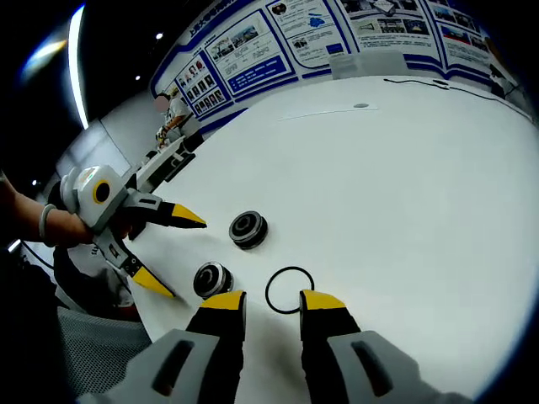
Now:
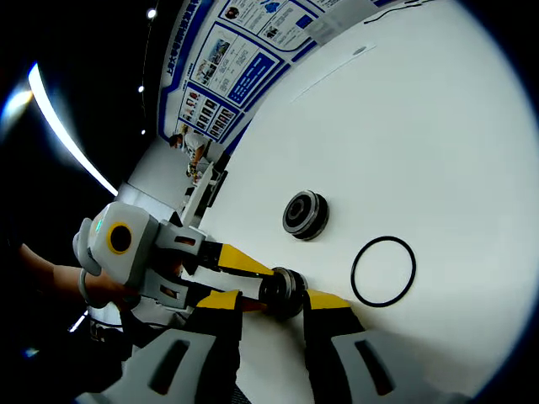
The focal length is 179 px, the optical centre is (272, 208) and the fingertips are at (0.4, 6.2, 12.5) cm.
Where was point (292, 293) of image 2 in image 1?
[221, 285]
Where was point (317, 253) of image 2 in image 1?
[247, 261]
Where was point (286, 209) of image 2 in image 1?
[235, 220]
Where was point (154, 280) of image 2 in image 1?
[108, 236]
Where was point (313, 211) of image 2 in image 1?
[255, 230]
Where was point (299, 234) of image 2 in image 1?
[239, 242]
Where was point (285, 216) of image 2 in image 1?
[232, 225]
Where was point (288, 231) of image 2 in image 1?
[231, 237]
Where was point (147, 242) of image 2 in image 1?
[118, 202]
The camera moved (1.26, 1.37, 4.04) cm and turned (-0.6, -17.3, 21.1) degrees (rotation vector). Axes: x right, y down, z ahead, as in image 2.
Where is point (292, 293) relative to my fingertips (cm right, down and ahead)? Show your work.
Match in image 1: (221, 285)
Lens distortion: too large to triangulate
Depth ≈ 11.6 cm
Right of the camera ≈ 1.4 cm
Down from the camera ≈ 6.0 cm
From the fingertips = (right, down, depth) - fingertips = (1.4, 6.0, 11.6) - (0.4, 6.2, 12.5) = (1.0, -0.2, -0.9) cm
Is that point where the fingertips would close? yes
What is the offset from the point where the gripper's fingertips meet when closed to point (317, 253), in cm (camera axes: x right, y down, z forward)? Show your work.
Match in image 1: (247, 261)
Lens distortion: small
Corrected for the turn = (247, 261) rotated by (0.6, 17.3, -21.1) degrees = (321, 256)
Disparity in x = 321 - 317 = 4 px, too small to triangulate
Depth ≈ 13.7 cm
Right of the camera ≈ 3.5 cm
Down from the camera ≈ 3.6 cm
From the fingertips = (right, down, depth) - fingertips = (3.5, 3.6, 13.7) - (0.4, 6.2, 12.5) = (3.1, -2.6, 1.2) cm
Is that point where the fingertips would close? no
